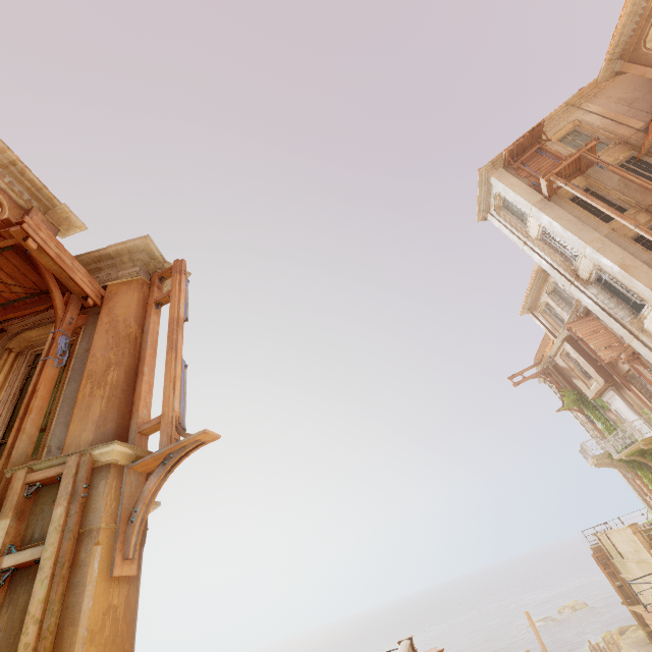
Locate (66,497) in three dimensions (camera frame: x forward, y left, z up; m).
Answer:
(3.73, 2.97, -1.97)

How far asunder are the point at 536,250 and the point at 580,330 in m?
6.94

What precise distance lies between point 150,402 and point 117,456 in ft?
3.50

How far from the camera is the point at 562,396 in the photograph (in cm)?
2700

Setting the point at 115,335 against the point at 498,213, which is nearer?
the point at 115,335

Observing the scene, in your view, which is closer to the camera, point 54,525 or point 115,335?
point 54,525

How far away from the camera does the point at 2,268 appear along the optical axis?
5852 millimetres

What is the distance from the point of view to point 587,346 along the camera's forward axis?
23.3 m

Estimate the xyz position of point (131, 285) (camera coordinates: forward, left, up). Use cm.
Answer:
(675, 402, 83)

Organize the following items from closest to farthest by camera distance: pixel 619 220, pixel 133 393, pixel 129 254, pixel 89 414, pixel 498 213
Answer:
pixel 89 414, pixel 133 393, pixel 129 254, pixel 619 220, pixel 498 213

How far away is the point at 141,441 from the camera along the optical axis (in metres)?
4.70

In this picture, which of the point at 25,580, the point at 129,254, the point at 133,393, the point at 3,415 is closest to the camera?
the point at 25,580

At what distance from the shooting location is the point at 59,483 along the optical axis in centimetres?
407

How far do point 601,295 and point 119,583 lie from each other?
2055 centimetres

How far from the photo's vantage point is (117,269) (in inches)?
276

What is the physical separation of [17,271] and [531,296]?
31.1 meters

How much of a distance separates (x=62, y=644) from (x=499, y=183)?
79.4ft

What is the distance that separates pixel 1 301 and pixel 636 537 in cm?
2751

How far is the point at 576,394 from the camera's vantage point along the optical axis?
2611 cm

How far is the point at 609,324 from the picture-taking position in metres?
16.0

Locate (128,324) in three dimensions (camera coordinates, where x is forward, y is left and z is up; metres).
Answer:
(6.02, 3.64, 0.03)

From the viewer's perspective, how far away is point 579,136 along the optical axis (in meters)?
18.4
